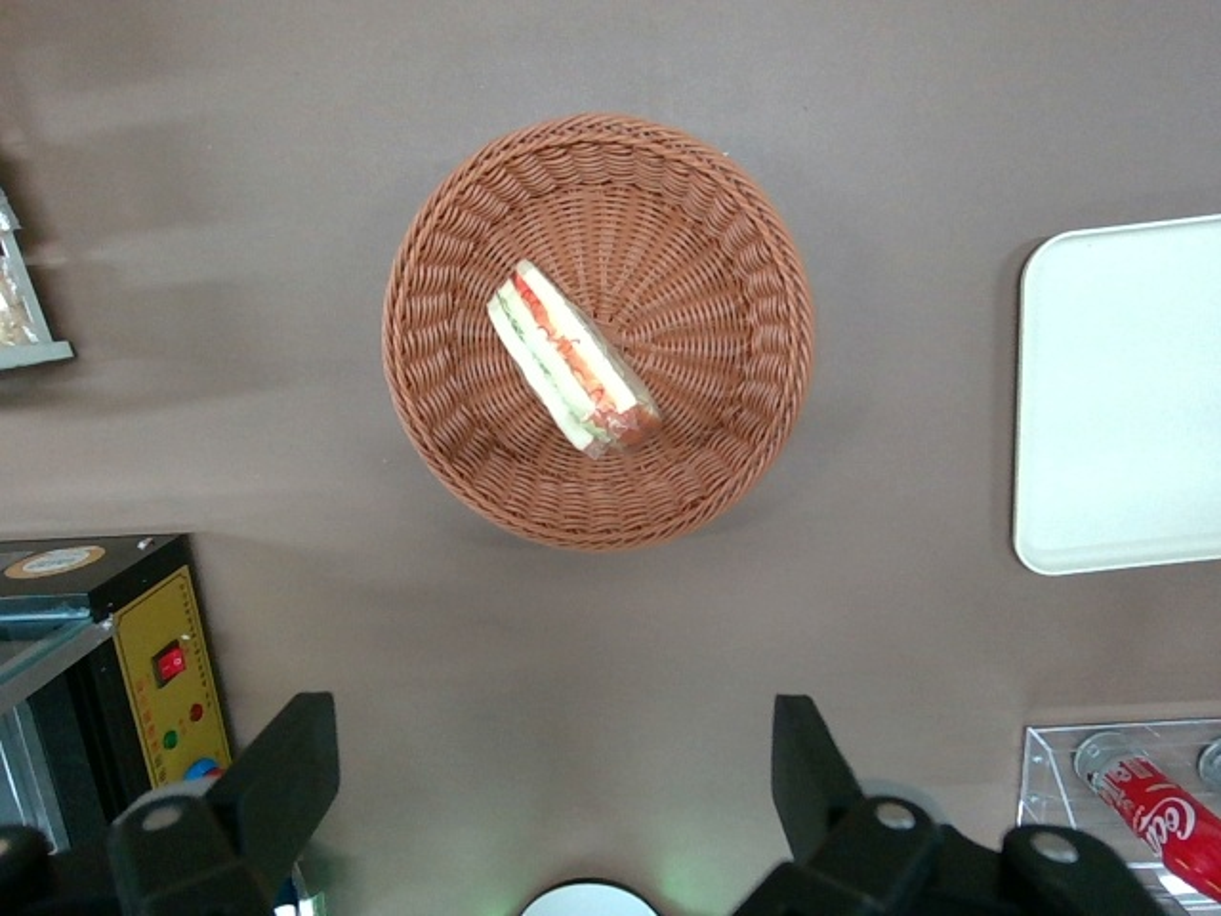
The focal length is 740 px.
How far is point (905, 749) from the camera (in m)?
0.645
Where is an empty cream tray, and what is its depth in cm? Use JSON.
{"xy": [1124, 401], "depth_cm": 56.1}
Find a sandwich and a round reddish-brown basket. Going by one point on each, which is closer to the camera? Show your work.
Sandwich: at (573, 359), depth ~ 46.1 cm
Round reddish-brown basket: at (745, 287), depth ~ 52.8 cm
Comparison: 46.1 < 52.8
Closer: sandwich
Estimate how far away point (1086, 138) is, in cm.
51.3
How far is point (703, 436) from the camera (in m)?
0.558
